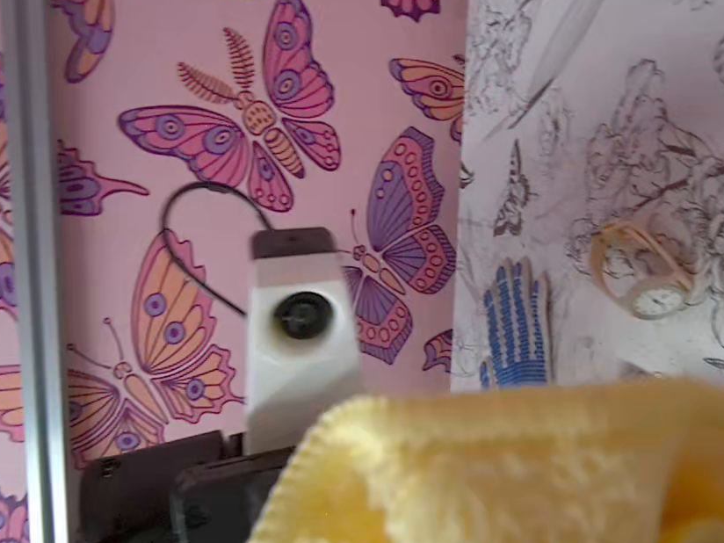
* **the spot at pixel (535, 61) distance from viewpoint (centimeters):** 47.5
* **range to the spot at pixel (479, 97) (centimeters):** 59.3
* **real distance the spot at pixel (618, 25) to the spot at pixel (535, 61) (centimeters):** 11.7
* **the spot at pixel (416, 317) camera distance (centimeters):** 74.8
